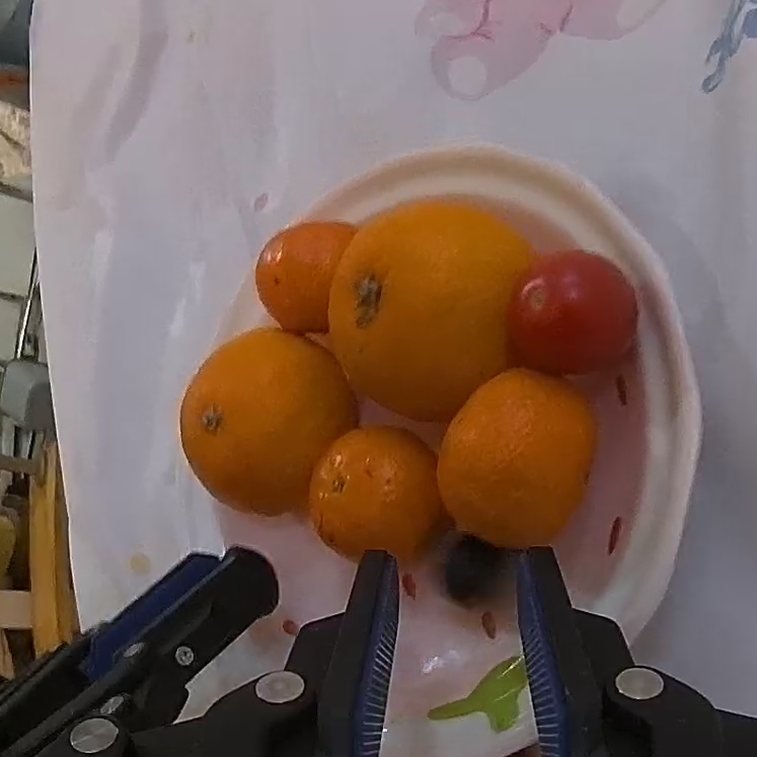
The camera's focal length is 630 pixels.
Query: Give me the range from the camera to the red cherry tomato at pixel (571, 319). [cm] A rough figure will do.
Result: 14
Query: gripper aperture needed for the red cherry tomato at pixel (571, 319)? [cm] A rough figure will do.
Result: 3
